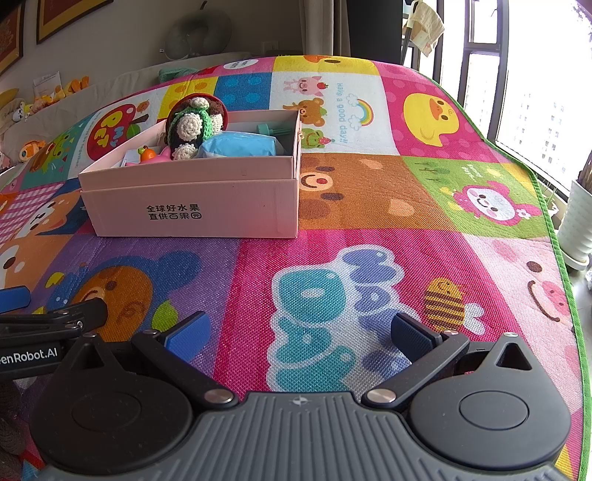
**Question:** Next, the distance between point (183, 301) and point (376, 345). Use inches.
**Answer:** About 4.9 in.

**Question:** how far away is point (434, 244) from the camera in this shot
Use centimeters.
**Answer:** About 21.8 cm.

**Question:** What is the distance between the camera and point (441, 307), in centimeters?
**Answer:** About 16.4 cm.

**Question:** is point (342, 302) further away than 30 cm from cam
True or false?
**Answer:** False.

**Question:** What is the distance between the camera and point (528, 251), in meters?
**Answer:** About 0.216 m.

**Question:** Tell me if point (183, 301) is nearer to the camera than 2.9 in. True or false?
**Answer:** False.

